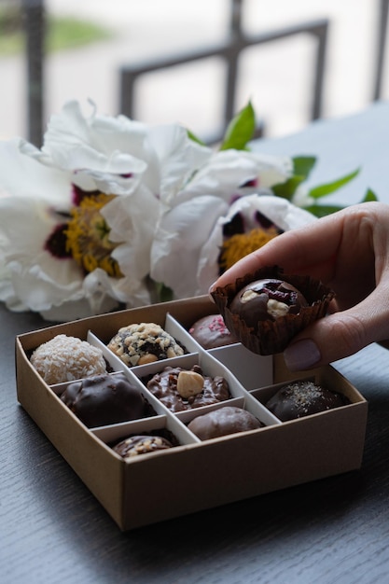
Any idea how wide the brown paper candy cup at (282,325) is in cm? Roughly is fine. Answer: 5 cm.
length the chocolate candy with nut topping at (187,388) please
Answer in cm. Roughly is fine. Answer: 3 cm.
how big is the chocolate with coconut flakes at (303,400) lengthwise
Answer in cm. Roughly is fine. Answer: 3 cm.
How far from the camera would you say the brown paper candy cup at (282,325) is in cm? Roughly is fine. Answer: 59 cm.
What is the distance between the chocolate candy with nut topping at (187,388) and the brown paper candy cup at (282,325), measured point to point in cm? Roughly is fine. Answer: 5 cm.
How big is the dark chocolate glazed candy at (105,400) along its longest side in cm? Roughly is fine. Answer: 4 cm.
